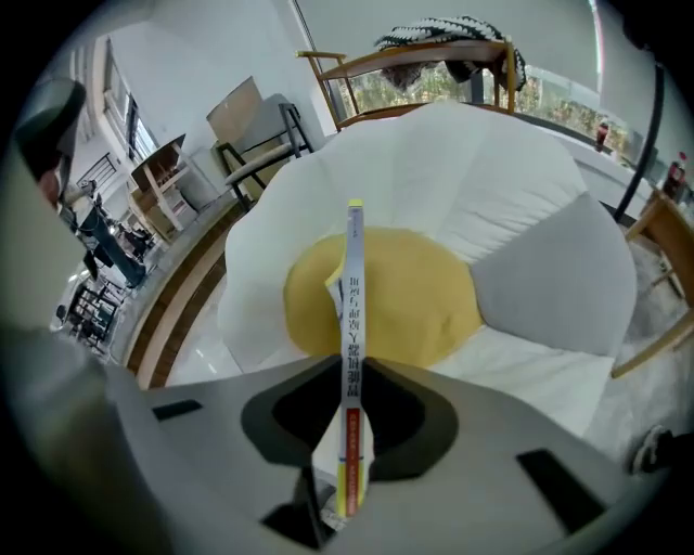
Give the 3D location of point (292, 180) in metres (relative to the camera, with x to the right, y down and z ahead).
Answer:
(-0.169, -0.280, 0.420)

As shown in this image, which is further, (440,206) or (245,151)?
(245,151)

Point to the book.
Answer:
(351,293)

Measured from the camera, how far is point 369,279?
314 mm

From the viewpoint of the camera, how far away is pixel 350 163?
402mm

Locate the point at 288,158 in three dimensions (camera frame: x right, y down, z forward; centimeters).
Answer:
(-46.7, -89.7, 104.2)

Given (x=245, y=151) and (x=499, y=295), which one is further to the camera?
(x=245, y=151)

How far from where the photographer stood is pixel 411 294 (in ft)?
0.957

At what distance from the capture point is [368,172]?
397 millimetres

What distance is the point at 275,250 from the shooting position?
0.396 meters

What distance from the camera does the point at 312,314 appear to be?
0.316 m

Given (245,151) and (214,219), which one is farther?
(214,219)

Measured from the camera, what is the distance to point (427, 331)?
0.847 ft

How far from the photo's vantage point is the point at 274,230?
1.326 feet

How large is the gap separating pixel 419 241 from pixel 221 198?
1.905 meters

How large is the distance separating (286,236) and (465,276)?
1.413 feet

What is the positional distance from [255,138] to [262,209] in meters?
0.860

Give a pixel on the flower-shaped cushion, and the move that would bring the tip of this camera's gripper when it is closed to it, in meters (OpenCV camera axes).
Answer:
(488,173), offset (0.289, -0.264, 0.136)

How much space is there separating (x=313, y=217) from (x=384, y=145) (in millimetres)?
275
